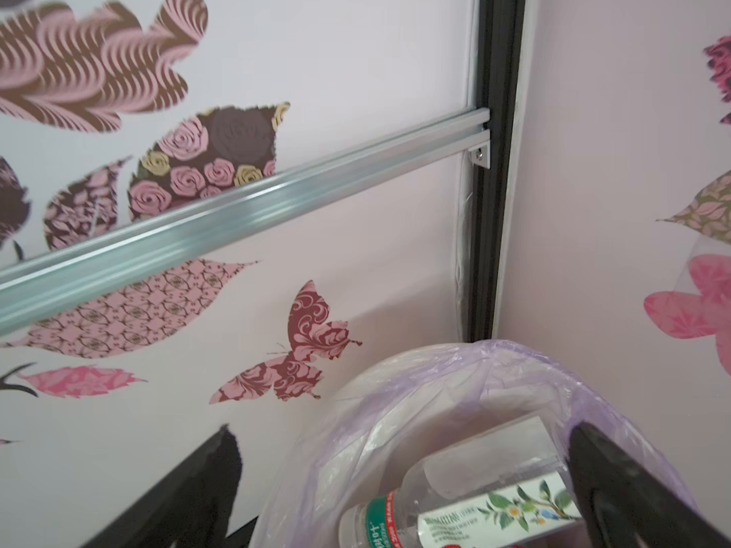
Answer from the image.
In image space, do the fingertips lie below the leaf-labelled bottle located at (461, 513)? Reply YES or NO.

NO.

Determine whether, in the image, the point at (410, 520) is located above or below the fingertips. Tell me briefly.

The point at (410, 520) appears below the fingertips in the image.

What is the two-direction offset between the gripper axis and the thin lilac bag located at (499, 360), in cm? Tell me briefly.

Go 8 centimetres to the right and 12 centimetres down.

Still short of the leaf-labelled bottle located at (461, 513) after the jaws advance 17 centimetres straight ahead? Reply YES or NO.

NO

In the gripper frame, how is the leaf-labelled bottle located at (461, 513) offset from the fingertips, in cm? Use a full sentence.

The gripper should go 5 centimetres to the right, 19 centimetres down and 8 centimetres forward.

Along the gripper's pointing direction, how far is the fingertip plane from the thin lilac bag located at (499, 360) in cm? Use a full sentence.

The remaining forward travel before the fingers are even with the thin lilac bag located at (499, 360) is 15 centimetres.

